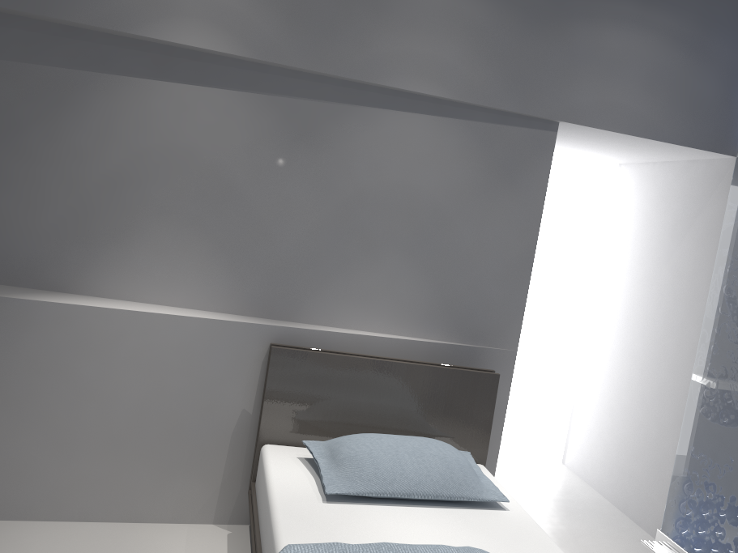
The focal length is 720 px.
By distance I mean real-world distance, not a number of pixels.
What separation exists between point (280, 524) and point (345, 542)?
0.71 ft

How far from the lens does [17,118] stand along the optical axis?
291cm

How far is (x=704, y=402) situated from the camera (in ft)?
11.6

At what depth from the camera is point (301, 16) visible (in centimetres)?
301

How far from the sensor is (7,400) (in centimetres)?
280

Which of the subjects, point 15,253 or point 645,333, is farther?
point 645,333

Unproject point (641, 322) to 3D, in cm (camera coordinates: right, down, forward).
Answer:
(157, 27, 417)

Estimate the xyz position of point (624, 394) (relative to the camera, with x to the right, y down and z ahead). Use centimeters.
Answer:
(149, 69, 424)

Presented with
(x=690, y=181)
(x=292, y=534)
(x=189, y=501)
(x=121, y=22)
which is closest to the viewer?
(x=292, y=534)

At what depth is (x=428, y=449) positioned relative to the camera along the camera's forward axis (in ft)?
9.17

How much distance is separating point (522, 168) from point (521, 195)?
0.12 metres

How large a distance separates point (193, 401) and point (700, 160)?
2875 mm

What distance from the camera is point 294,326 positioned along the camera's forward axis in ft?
10.3

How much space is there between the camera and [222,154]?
3.09 metres

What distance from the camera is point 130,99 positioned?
299 centimetres

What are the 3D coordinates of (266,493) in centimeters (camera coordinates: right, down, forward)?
(-37, 78, 258)

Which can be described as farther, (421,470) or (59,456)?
(59,456)

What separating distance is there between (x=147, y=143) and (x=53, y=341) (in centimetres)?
90

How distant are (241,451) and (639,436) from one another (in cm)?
226

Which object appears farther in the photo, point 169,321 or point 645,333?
point 645,333

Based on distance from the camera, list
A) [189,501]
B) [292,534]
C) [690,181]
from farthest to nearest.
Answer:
[690,181] → [189,501] → [292,534]

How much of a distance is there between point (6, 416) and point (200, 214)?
111cm

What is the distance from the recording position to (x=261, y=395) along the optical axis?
3.11 metres
